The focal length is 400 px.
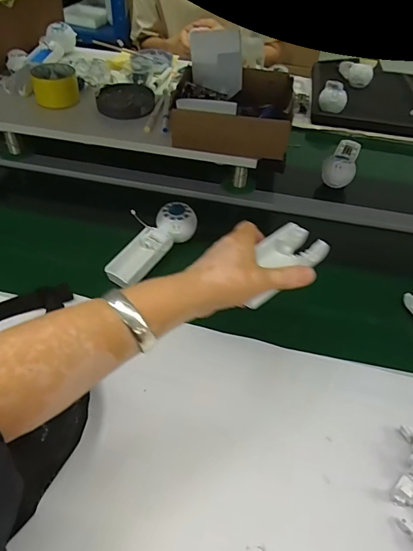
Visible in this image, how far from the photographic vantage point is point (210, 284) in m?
0.333

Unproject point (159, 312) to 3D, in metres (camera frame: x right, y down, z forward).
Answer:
(-0.038, 0.030, 0.323)

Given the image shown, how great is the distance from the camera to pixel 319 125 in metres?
1.022

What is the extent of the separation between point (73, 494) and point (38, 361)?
0.653 feet

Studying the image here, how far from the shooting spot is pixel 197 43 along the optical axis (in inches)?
31.72

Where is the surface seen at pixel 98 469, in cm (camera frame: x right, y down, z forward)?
(-11.4, 20.4, 42.0)

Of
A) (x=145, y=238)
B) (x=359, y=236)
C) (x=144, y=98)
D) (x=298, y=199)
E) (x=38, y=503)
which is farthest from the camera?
(x=359, y=236)

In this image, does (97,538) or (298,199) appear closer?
(97,538)

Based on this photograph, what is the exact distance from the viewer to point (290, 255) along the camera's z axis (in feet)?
1.429

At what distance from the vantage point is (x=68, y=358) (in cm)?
29.1

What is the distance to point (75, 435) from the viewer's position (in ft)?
1.361

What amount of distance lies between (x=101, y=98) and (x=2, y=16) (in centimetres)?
54.0

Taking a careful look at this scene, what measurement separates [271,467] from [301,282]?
21.8cm

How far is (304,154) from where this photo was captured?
1.101m

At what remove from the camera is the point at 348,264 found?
137.4 cm

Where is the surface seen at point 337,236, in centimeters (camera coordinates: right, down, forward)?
(43.7, -13.0, 134.1)

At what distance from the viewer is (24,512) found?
0.371 m

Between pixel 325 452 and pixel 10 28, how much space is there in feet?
4.180

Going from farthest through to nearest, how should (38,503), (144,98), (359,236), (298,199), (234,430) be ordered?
(359,236)
(298,199)
(144,98)
(234,430)
(38,503)

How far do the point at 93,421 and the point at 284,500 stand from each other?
22.0 centimetres

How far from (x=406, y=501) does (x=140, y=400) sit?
29.4cm

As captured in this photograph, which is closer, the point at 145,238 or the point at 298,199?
the point at 145,238

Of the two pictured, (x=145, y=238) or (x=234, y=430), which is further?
(x=145, y=238)
